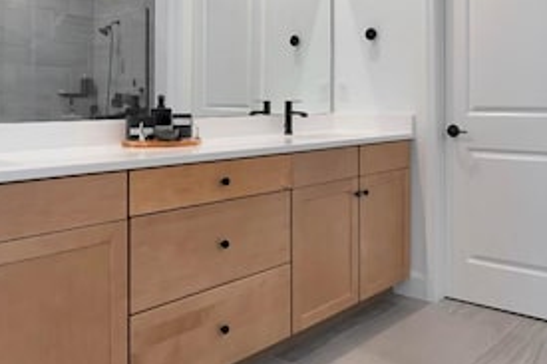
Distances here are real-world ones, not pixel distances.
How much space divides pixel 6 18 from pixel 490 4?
2.11m

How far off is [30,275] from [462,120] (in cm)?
210

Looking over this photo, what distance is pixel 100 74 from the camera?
2.17 m

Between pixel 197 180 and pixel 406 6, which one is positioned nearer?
pixel 197 180

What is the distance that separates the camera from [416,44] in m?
2.79

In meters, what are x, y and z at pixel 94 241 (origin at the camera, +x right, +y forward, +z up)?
(-0.48, 1.63, -0.15)

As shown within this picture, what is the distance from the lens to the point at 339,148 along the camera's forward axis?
2.44 metres

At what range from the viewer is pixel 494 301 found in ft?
9.25

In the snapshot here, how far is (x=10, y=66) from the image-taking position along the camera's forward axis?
194 cm

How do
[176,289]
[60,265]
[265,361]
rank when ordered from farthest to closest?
1. [265,361]
2. [176,289]
3. [60,265]

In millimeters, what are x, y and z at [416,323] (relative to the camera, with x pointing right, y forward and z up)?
(671, 2703, -635)

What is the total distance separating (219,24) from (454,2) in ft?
3.94

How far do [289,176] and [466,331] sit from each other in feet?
3.64

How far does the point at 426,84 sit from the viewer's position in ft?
9.10

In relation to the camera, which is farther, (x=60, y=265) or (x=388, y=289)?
(x=388, y=289)

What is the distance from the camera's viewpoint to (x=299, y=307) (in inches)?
91.6

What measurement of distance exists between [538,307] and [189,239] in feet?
5.73

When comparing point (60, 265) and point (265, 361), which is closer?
point (60, 265)

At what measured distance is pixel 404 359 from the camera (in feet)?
7.72

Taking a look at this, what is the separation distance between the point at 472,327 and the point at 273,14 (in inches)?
69.2

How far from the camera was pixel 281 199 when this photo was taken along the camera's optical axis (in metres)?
2.20

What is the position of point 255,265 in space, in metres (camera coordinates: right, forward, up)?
(-0.06, 2.12, -0.29)

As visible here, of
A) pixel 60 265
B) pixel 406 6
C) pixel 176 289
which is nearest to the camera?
pixel 60 265
